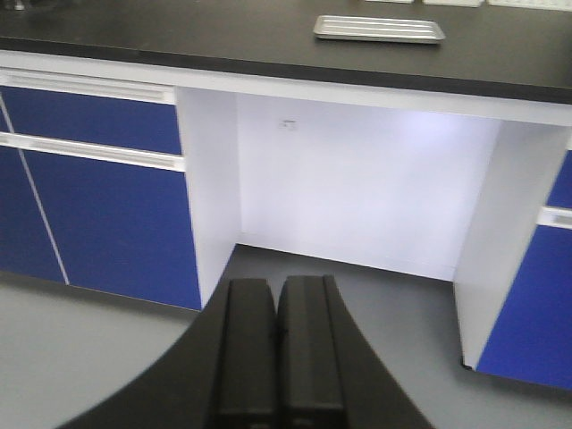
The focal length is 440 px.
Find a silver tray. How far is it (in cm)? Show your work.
Pixel: (331, 27)
Endpoints: (315, 26), (442, 32)
Size in the image = √((442 − 315)² + (32 − 26)²) = 127 px
Actual size ≈ 23.9 cm
Depth = focal length × actual size / size in the image = 440 × 23.9 / 127 = 82.8 cm
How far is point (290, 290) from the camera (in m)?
0.107
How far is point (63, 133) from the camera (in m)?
0.917
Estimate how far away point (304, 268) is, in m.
1.396
